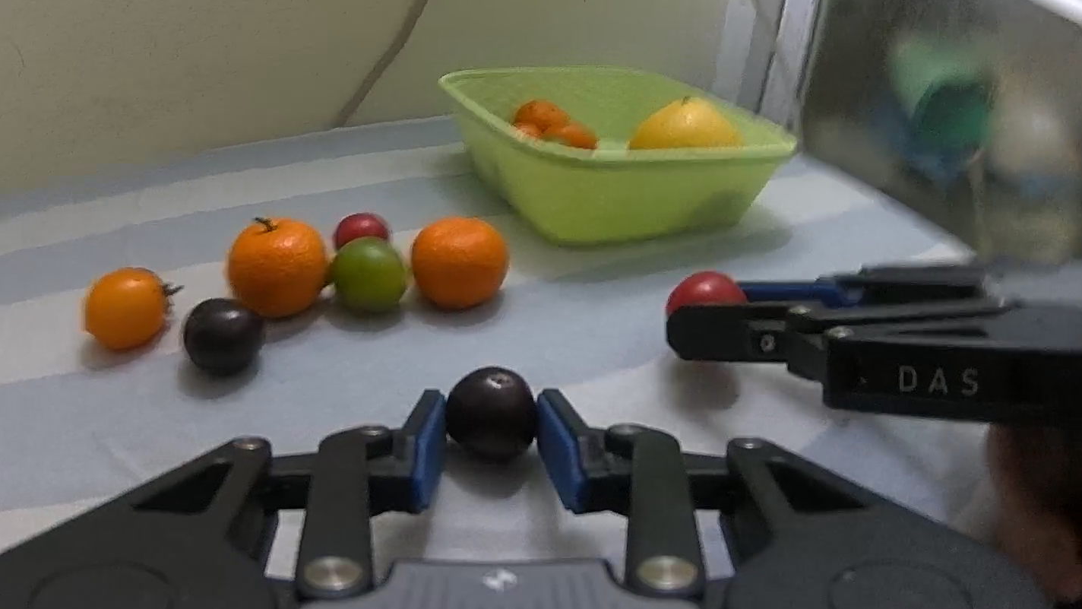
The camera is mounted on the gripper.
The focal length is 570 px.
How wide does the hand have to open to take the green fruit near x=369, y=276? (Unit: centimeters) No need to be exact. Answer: 3cm
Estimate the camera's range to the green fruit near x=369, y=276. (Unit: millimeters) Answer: 207mm
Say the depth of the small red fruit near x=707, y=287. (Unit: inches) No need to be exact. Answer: 7in
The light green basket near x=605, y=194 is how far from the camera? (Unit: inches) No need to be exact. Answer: 10in
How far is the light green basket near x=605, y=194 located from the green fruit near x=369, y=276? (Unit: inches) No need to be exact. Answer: 4in
